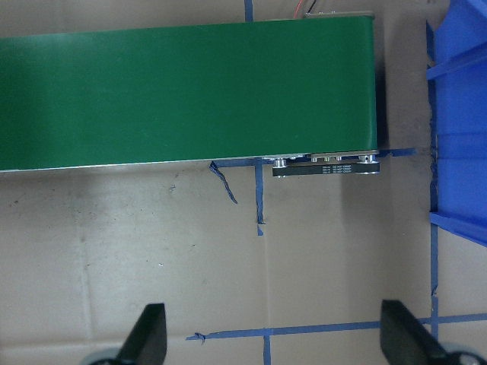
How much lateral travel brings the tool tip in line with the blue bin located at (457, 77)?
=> Close to 0.235 metres right.
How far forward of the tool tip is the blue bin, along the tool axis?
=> Close to 0.269 metres.
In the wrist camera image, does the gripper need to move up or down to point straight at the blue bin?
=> Direction: up.
